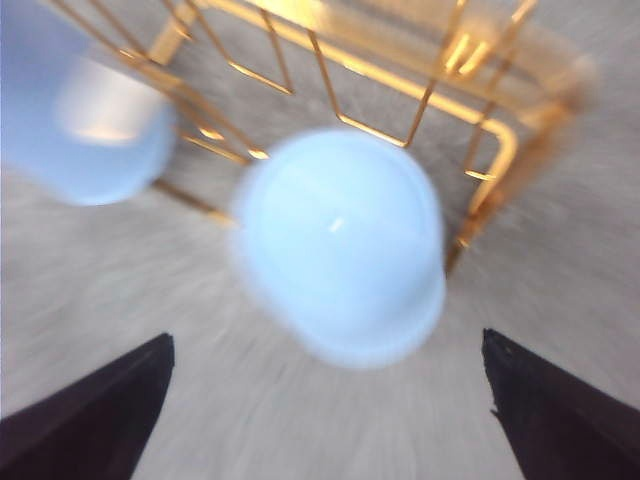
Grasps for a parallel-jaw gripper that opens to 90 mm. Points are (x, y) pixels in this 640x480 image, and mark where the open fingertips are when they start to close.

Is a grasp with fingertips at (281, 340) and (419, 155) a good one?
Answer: Yes

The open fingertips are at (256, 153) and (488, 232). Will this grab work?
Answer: Yes

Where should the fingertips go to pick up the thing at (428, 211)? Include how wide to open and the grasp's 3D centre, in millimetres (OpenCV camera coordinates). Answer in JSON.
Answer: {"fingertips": [[256, 314], [443, 172]], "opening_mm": 79, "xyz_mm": [7, 2, 153]}

